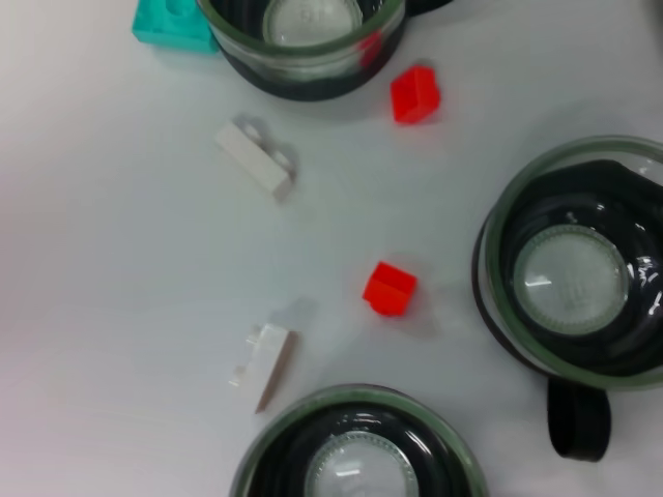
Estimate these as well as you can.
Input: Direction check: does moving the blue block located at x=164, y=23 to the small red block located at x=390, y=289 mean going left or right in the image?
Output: right
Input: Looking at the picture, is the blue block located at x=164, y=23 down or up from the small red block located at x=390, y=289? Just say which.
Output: up
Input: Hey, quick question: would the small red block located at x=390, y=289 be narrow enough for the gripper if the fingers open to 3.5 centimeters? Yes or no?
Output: Yes
